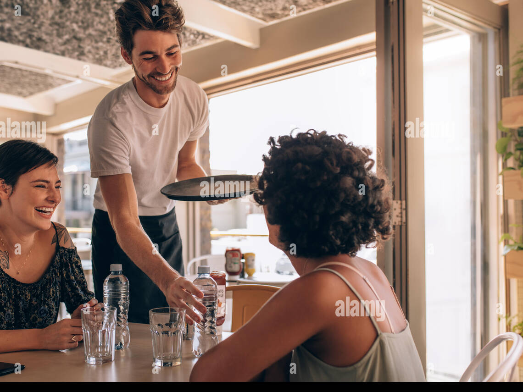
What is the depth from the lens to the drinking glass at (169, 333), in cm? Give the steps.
Opposite edges: (167, 307), (167, 366)
Real span across the view ≈ 13.9 cm
Apparent span = 366 - 307 = 59 px
Focal length ≈ 470 px
Depth = focal length * real span / apparent span = 470 * 13.9 / 59 = 110.7 cm
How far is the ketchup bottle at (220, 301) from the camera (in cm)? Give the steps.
Opposite edges: (213, 271), (221, 340)
Real span across the view ≈ 20.8 cm
Apparent span = sqrt((221 - 213)^2 + (340 - 271)^2) = 69 px
Depth = focal length * real span / apparent span = 470 * 20.8 / 69 = 141.7 cm
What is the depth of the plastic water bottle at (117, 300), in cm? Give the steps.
Opposite edges: (116, 263), (117, 349)
Real span across the view ≈ 29.6 cm
Apparent span = sqrt((117 - 116)^2 + (349 - 263)^2) = 86 px
Depth = focal length * real span / apparent span = 470 * 29.6 / 86 = 161.8 cm
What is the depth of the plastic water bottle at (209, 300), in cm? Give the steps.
Opposite edges: (205, 265), (205, 353)
Real span across the view ≈ 24.4 cm
Apparent span = 353 - 265 = 88 px
Depth = focal length * real span / apparent span = 470 * 24.4 / 88 = 130.3 cm
